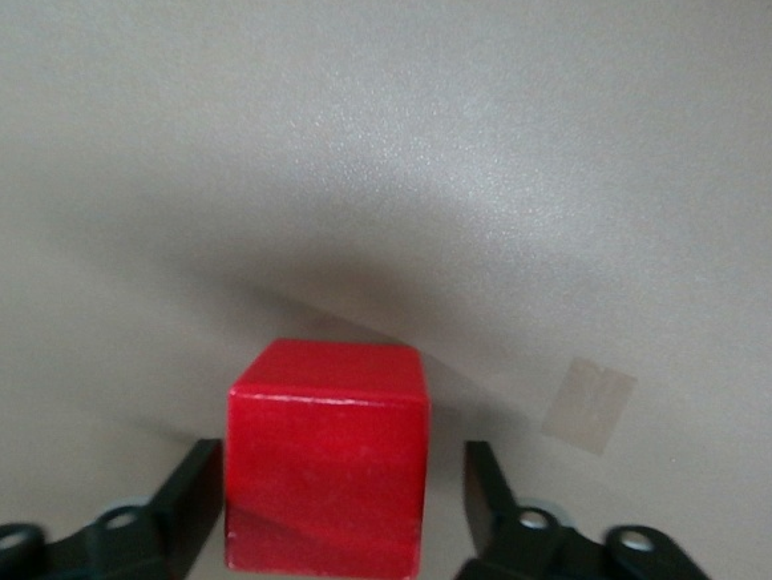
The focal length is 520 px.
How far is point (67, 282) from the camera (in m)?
0.169
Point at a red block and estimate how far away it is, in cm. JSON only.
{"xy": [326, 450], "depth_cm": 12.0}
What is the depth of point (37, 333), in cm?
17.2
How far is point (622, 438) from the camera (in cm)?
17.3
